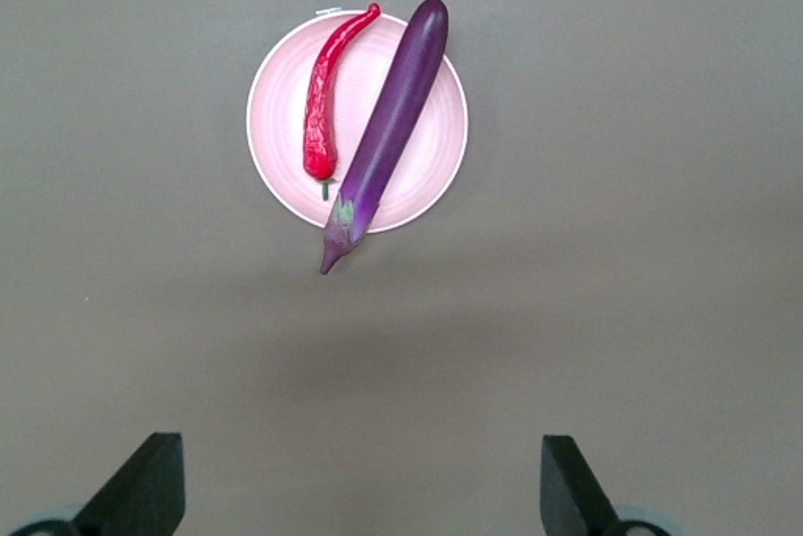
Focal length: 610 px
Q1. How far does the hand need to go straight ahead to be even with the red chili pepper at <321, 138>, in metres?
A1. 0.381 metres

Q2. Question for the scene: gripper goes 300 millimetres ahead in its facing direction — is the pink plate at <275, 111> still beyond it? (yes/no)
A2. yes

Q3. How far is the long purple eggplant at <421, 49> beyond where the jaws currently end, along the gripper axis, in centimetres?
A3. 35.2 centimetres

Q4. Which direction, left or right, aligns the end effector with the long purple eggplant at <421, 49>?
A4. right

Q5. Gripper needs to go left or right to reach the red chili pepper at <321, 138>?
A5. left

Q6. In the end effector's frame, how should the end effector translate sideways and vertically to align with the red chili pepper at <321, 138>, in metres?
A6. left: 0.063 metres, then up: 0.101 metres

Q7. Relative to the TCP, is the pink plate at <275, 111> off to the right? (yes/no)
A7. no

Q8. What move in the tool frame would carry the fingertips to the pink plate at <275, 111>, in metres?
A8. left: 0.106 metres, then up: 0.125 metres, then forward: 0.397 metres

